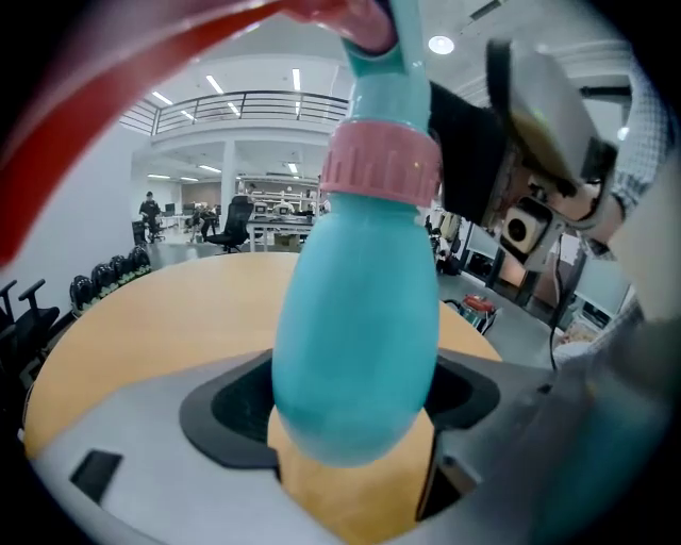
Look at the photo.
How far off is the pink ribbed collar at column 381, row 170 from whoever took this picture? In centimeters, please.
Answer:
Close to 4.5 cm.
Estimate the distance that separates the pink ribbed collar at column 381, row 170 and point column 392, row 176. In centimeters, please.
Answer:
It comes to 0.4 cm.
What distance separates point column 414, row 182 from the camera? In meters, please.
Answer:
Approximately 0.047 m.
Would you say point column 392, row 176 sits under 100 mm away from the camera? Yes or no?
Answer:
Yes.
